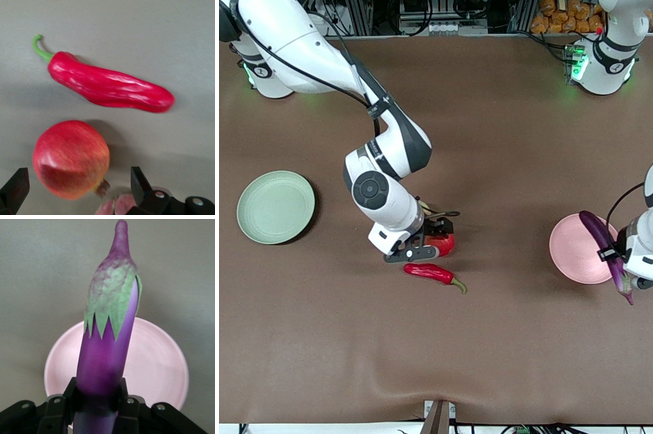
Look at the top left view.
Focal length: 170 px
Going 43mm along the direction the fingers point: short of the pale pinkish round fruit at (119, 204) still? Answer in JSON. Answer: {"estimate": false}
Please give the horizontal and the vertical move that line up the jaws with the pale pinkish round fruit at (119, 204). Give it in millimetres. A rough figure will do. Answer in JSON. Positive means right and up. Answer: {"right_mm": 42, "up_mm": -47}
